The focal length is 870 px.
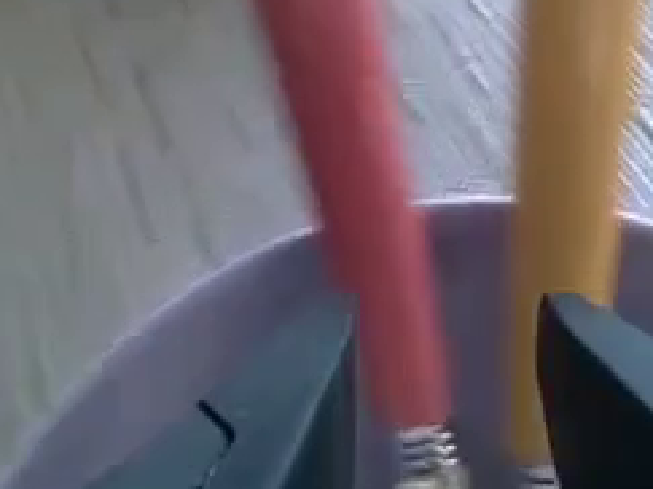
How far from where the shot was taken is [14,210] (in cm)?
24.6

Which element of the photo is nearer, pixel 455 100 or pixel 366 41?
pixel 366 41

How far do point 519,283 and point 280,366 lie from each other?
0.05m

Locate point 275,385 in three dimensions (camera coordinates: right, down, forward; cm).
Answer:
(-0.4, 1.3, 8.0)

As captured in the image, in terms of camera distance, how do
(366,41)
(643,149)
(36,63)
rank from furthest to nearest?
(36,63) → (643,149) → (366,41)

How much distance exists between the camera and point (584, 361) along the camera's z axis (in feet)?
0.28

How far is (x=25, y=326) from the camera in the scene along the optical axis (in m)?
0.23

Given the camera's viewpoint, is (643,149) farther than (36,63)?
No

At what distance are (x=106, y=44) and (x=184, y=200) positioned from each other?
6.6 cm

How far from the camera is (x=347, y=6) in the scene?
0.390ft

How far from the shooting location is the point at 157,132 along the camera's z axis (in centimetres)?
25.2

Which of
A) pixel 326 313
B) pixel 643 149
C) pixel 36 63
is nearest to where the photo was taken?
pixel 326 313

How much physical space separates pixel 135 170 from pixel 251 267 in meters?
0.12

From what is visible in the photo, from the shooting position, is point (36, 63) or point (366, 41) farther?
point (36, 63)

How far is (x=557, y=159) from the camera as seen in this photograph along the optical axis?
0.12 meters

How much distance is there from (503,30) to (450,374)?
0.484 feet

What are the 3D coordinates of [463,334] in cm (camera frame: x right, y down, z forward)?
(2.2, 1.4, 13.8)

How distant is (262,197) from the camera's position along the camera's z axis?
0.24 metres

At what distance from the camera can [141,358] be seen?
13.7 centimetres

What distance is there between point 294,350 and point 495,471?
0.214 ft

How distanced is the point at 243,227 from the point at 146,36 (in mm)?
77

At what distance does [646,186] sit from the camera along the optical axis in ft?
0.74

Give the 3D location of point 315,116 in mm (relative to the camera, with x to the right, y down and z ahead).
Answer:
(-1, -18, 122)
